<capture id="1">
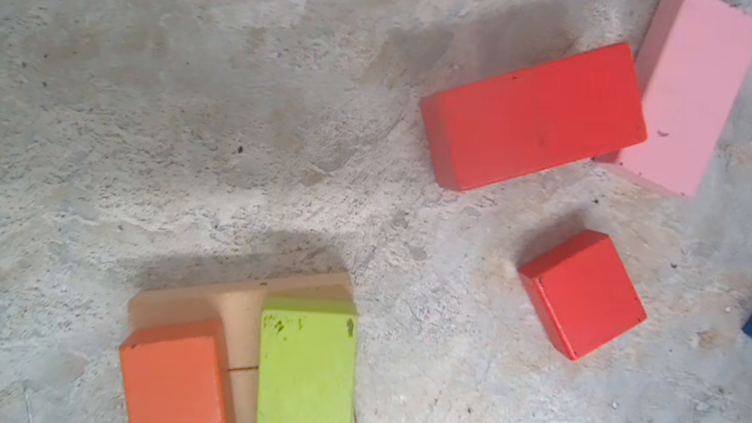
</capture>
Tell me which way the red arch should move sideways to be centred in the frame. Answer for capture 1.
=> Left
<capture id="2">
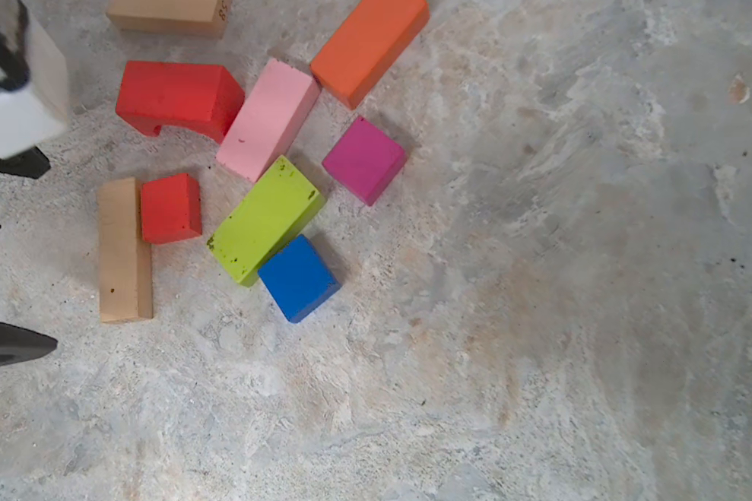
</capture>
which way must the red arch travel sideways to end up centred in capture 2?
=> Right
